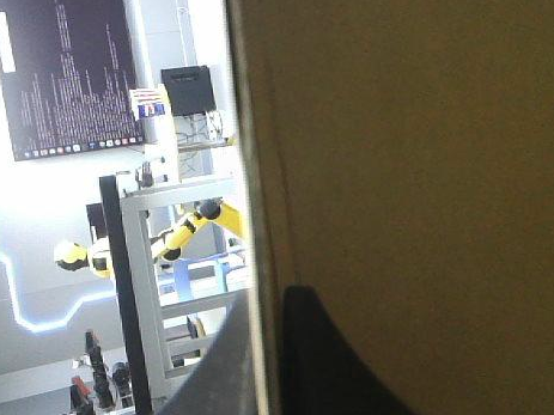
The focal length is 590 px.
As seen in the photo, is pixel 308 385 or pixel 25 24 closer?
pixel 308 385

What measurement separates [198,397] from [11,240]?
4.82 m

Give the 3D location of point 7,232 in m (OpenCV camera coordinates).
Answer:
(-2.015, 0.186, 4.454)

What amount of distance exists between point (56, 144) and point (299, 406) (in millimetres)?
4700

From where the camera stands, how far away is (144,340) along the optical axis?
1749 mm

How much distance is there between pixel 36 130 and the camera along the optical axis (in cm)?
441.1

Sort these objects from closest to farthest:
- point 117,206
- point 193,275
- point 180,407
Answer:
point 180,407 → point 117,206 → point 193,275

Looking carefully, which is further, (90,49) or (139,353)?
(90,49)

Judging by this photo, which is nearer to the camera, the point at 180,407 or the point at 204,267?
the point at 180,407

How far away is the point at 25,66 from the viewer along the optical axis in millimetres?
4355

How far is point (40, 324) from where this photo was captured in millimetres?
4574

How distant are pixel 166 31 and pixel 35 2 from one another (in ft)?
3.18

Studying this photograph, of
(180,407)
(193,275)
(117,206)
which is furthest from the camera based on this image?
(193,275)

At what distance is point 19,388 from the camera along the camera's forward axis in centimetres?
456.7

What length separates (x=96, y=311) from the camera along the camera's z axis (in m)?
4.64

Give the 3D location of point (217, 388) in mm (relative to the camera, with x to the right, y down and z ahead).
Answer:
(-8, 25, 82)

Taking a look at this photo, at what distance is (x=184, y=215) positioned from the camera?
2988 millimetres

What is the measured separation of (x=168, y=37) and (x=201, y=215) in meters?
2.12

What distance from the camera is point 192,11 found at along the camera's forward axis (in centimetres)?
452.2

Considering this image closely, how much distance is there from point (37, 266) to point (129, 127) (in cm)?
126.0

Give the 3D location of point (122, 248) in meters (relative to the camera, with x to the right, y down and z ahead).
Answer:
(-0.440, 0.116, 1.694)

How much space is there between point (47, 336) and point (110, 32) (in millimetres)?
2377

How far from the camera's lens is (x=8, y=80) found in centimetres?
434.3
